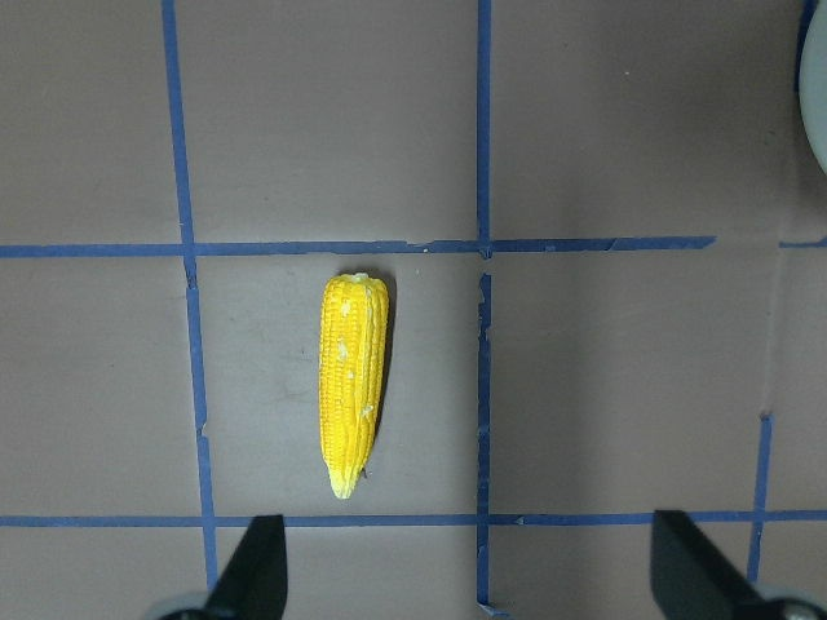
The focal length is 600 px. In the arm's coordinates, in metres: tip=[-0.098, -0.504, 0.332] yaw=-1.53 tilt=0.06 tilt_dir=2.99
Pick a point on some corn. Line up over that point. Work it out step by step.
Corn: pixel (354, 304)
Where the gripper would land: (436, 314)
Offset right in the picture ≈ -0.063 m
Offset up in the picture ≈ 0.015 m
Picture right, in the arm's axes = (cos(yaw), sin(yaw)) = (cos(-1.53), sin(-1.53)) = (0.041, -0.999)
Picture up, in the arm's axes = (-sin(yaw), cos(yaw)) = (0.999, 0.041)
Move = offset right × picture right + offset up × picture up = -0.063 × (0.041, -0.999) + 0.015 × (0.999, 0.041) = (0.012, 0.064) m
Target = tip + move = (-0.098, -0.504) + (0.012, 0.064) = (-0.086, -0.440) m
Length of the move = √(0.012² + 0.064²) = 0.065 m
Lined up before moving (within 0.02 m)? 0.065 ≥ 0.02, so no
